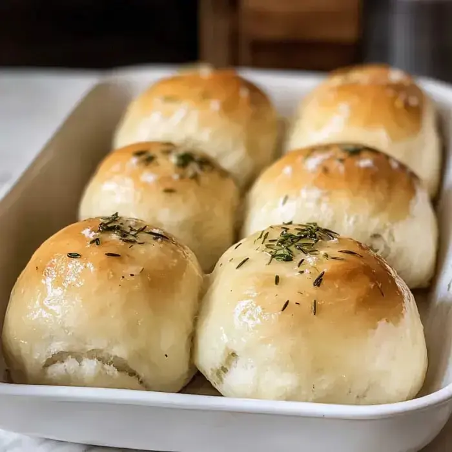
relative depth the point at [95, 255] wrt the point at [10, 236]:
-6.0 centimetres.
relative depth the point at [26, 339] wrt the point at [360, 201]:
-6.3 centimetres.
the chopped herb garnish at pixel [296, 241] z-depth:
34.0 centimetres.
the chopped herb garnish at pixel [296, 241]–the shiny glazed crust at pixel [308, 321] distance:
3.9 centimetres.
